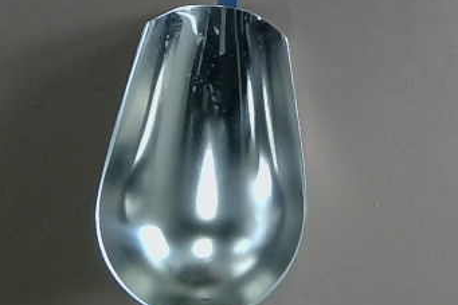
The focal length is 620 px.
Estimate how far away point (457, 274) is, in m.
0.336
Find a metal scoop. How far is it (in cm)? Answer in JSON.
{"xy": [203, 198], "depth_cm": 30.1}
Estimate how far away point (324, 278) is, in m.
0.335
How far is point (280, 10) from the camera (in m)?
0.322
